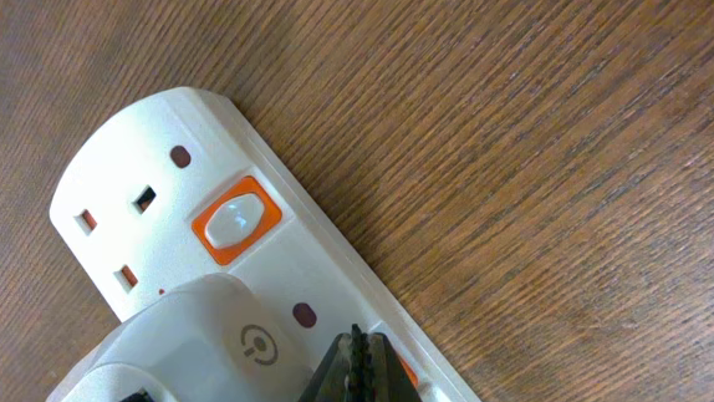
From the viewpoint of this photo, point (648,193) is ninety-five millimetres away.
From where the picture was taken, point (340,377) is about seventy millimetres away.
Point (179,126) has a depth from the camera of one hundred eleven millimetres.
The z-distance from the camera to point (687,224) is ninety-three millimetres.
